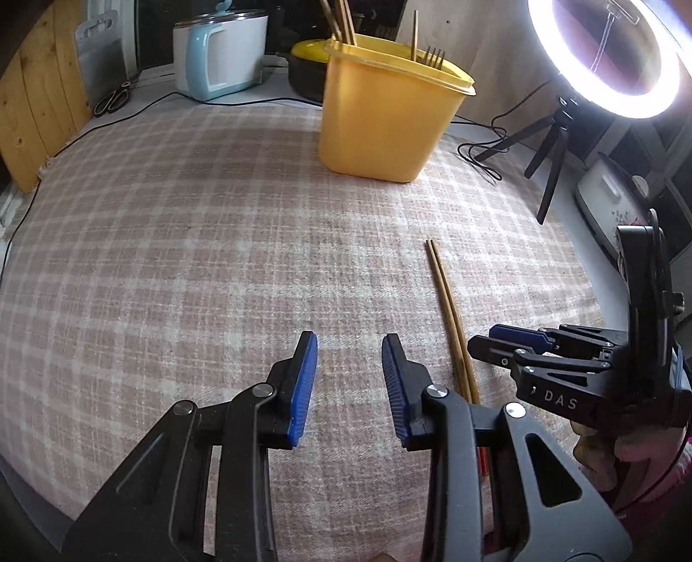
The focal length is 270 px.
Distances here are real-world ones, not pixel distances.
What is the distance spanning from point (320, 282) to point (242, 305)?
2.45 inches

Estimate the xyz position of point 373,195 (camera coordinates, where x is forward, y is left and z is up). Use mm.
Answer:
(269, -27, 82)

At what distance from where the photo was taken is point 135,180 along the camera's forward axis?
21.5 cm

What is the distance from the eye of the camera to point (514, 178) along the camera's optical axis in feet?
1.27

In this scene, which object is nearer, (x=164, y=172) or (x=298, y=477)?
(x=298, y=477)

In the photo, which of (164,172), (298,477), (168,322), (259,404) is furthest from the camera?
(164,172)

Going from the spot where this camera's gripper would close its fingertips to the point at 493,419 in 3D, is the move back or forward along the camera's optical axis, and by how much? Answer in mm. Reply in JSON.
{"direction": "back", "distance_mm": 69}

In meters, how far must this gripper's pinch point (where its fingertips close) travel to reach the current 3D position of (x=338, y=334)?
0.06

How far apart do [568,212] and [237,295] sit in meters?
0.59

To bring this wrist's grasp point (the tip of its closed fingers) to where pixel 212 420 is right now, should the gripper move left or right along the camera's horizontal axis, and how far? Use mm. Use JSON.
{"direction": "left", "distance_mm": 40}

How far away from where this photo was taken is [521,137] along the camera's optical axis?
1.003 ft

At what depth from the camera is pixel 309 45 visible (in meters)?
0.30

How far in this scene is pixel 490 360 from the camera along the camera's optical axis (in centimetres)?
16.4

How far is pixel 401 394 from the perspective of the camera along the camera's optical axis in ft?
0.25

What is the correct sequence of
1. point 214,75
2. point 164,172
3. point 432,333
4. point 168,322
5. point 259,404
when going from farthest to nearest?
point 214,75, point 164,172, point 432,333, point 168,322, point 259,404

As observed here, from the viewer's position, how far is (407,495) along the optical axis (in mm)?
134

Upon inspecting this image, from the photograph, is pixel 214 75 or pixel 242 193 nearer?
pixel 242 193

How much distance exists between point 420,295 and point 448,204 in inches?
5.37

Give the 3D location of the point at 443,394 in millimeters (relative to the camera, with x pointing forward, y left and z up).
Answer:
(73, -30, -37)

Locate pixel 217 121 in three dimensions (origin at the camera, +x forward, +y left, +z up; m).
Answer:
(0.292, 0.179, 0.211)

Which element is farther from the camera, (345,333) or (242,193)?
(242,193)

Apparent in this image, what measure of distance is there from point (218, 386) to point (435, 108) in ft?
0.92

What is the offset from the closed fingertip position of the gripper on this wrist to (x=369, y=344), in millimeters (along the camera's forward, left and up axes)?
(58, -16, -16)

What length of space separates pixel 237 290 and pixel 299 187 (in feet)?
0.40

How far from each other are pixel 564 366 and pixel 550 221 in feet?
1.16

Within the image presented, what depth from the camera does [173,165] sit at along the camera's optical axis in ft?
0.78

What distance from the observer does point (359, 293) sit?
207mm
